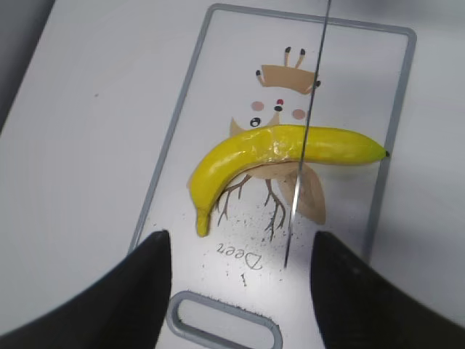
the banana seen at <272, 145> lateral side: right
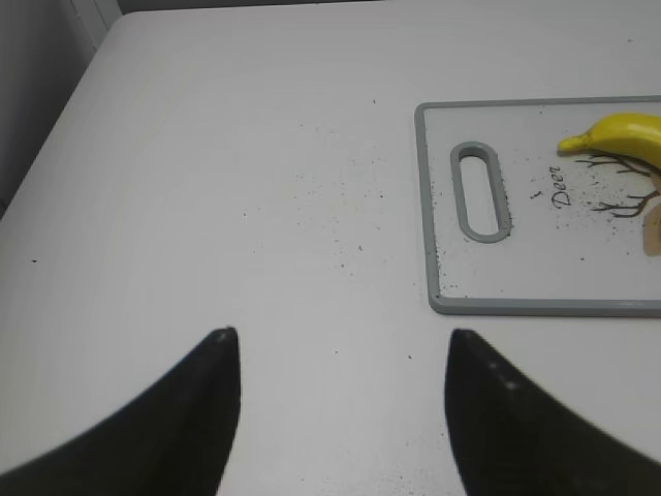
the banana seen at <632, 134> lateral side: right
